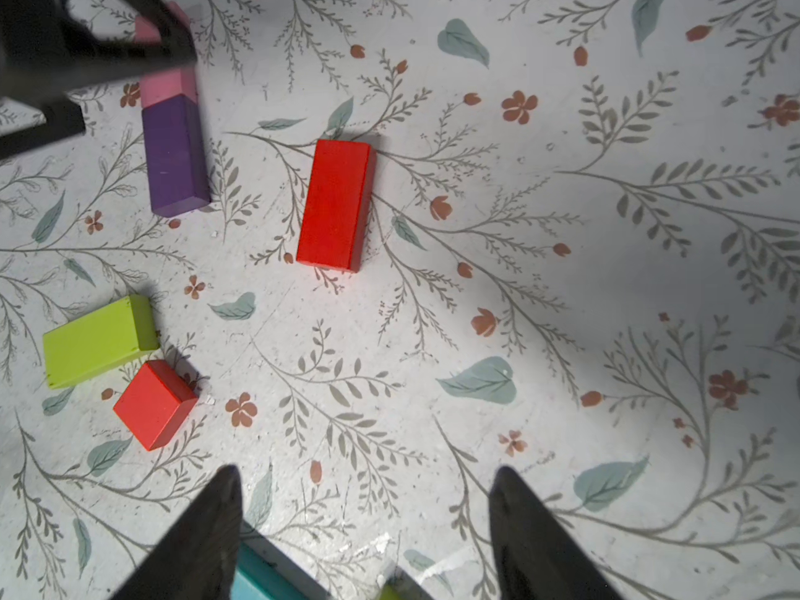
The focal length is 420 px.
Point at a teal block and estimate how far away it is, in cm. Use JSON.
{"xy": [270, 595], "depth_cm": 18.4}
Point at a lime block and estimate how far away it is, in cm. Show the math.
Pixel: (98, 341)
Edge pixels: (45, 364), (153, 319)
Span in pixels = √((153 − 45)² + (364 − 319)²) = 117 px
Real span ≈ 6.3 cm
Distance = focal length × real span / span in pixels = 420 × 6.3 / 117 = 22.6 cm
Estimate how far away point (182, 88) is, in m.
0.241
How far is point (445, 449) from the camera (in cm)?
18.9
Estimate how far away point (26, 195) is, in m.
0.272
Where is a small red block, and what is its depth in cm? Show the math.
Pixel: (154, 403)
Edge pixels: (128, 385), (181, 425)
Span in pixels = √((181 − 128)² + (425 − 385)²) = 66 px
Real span ≈ 3.3 cm
Distance = focal length × real span / span in pixels = 420 × 3.3 / 66 = 21.0 cm
